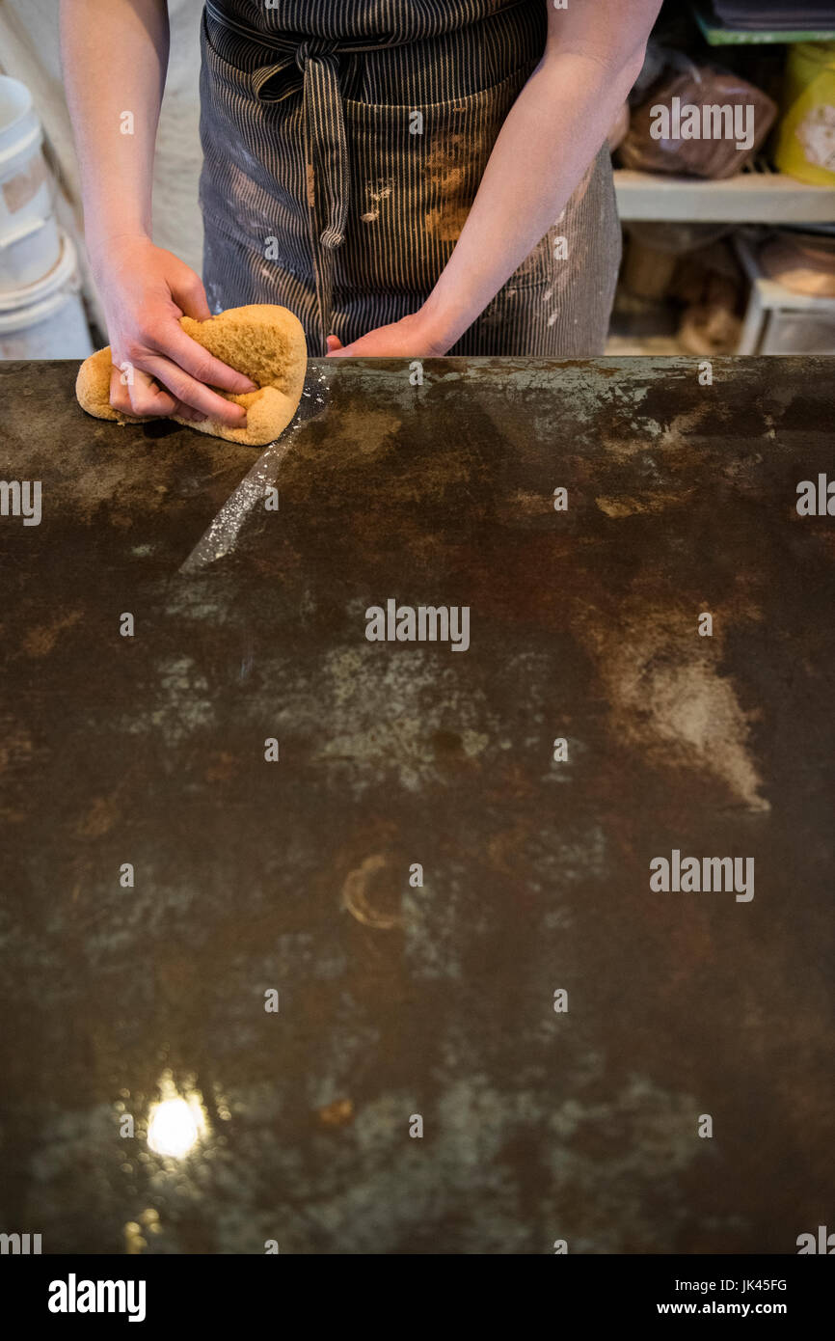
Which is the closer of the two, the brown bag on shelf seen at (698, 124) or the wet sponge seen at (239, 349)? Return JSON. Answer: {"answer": "wet sponge"}
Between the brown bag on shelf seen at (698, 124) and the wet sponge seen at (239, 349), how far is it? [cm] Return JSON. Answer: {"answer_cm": 115.2}
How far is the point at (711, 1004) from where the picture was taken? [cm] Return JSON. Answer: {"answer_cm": 81.8}
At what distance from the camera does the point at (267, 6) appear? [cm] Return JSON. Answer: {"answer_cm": 114.2}
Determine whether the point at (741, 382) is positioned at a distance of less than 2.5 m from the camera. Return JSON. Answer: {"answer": true}
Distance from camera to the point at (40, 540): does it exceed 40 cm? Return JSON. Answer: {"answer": true}
